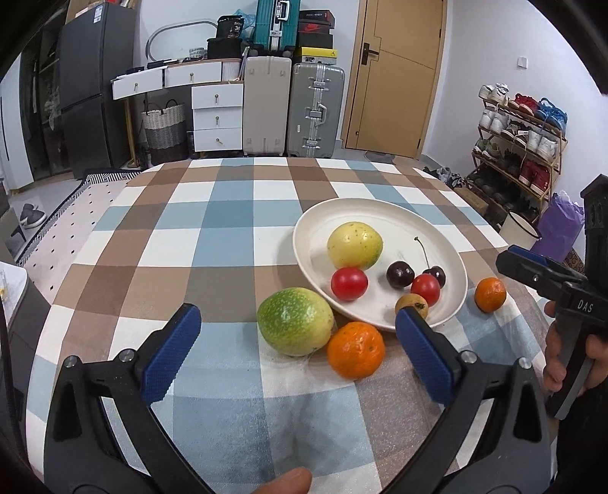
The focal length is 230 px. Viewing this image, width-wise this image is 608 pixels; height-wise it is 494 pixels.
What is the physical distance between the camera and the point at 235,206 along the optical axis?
0.31 meters

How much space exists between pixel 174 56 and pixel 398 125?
2152 millimetres

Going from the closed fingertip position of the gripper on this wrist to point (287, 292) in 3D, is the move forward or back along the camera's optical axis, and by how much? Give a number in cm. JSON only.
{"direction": "forward", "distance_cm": 2.4}

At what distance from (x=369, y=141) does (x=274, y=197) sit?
2.09 metres

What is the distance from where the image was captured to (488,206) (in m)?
1.19

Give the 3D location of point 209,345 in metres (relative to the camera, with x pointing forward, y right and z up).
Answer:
(0.159, -0.068, -0.084)

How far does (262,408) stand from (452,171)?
2.37 metres

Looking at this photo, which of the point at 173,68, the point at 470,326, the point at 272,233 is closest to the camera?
the point at 470,326

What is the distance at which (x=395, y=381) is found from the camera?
0.15 meters

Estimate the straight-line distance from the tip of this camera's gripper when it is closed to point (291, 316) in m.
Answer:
0.02

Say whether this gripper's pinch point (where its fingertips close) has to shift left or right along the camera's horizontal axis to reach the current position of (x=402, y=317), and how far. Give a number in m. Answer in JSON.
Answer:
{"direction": "right", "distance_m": 0.049}

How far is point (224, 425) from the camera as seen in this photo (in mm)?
112

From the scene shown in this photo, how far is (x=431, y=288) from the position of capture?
0.18m

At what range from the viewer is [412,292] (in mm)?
195

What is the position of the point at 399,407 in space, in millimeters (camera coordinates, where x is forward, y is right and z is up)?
(128, 76, -127)

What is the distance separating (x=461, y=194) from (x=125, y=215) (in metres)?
1.63

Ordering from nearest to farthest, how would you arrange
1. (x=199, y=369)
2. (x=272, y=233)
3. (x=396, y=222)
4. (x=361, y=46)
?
(x=199, y=369), (x=272, y=233), (x=396, y=222), (x=361, y=46)

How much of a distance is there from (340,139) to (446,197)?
5.988ft

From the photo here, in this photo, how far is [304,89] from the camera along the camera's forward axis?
1286mm

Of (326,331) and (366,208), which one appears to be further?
(366,208)

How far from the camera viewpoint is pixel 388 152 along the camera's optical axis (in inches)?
85.88

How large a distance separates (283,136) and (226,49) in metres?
0.76

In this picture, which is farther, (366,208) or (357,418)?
(366,208)

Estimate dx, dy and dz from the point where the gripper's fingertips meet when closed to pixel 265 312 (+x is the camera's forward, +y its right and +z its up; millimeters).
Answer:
(19, -21, -15)

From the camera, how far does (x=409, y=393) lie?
13.6cm

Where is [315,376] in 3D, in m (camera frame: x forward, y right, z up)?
(0.149, 0.013, -0.101)
